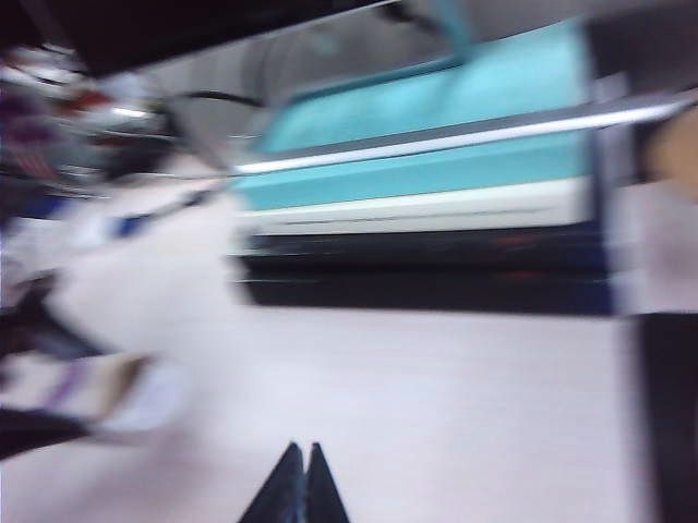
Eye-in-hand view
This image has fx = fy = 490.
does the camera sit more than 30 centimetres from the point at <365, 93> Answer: Yes
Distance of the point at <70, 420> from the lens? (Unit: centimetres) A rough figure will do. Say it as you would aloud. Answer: Twenty-eight centimetres
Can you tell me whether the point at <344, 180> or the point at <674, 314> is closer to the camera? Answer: The point at <674, 314>
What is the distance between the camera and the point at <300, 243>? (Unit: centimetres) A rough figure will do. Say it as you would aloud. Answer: Thirty-eight centimetres
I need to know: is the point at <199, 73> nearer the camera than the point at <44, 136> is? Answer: Yes
